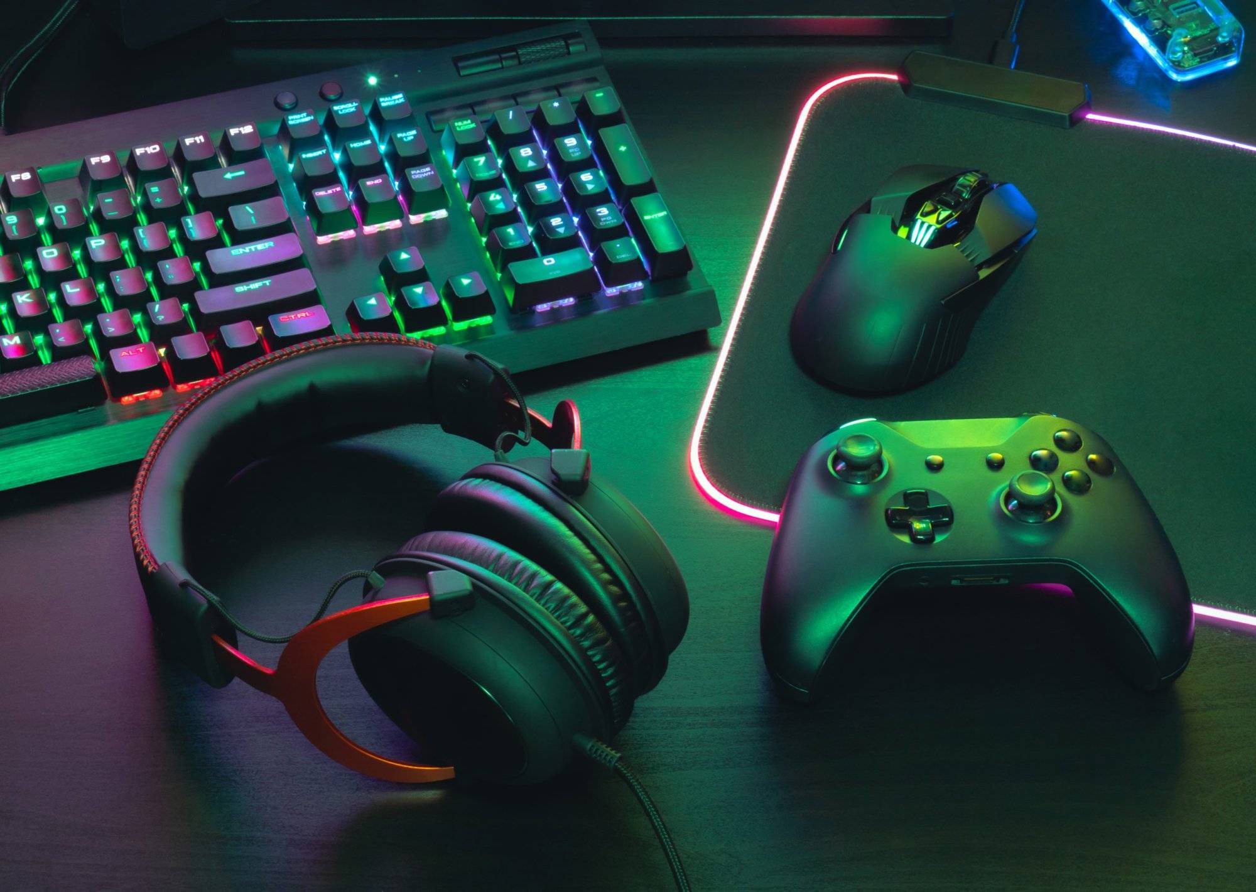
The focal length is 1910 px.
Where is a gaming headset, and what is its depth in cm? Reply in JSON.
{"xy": [454, 593], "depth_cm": 63.0}
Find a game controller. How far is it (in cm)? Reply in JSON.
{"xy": [967, 539], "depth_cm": 72.2}
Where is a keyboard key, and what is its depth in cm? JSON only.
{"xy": [254, 298], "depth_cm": 78.0}
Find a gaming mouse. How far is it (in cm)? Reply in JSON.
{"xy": [908, 277], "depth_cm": 79.7}
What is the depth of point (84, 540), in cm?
77.1
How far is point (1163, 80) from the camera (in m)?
0.962
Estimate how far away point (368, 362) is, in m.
0.757
